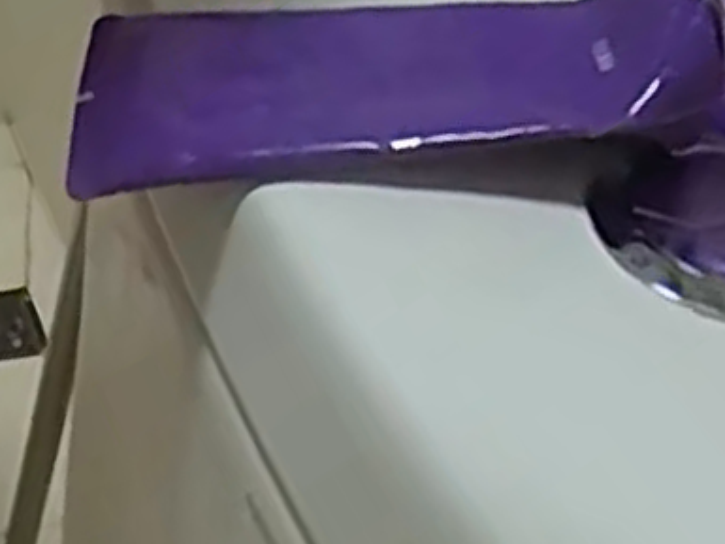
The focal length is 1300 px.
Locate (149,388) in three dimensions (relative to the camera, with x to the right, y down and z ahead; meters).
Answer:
(-0.087, 0.048, 0.527)

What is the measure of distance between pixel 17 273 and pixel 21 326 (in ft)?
0.35

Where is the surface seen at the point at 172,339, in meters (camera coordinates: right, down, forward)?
(-0.077, 0.028, 0.524)

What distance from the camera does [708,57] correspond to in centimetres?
26.6

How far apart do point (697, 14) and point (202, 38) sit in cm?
10.4

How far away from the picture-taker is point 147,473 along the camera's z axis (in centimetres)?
54.0

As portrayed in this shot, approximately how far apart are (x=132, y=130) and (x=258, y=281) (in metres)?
0.05

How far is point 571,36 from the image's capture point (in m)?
0.28

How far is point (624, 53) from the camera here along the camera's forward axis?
27.2cm

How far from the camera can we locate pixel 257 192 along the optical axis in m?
0.26

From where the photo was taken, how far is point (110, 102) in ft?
0.91

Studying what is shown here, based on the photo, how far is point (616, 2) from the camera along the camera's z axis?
27.9cm

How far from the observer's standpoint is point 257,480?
0.27 meters

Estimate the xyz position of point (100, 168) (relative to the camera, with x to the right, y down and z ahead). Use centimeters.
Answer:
(-5.4, -2.2, 26.6)

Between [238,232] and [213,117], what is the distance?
32mm

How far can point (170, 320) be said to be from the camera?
1.723 ft
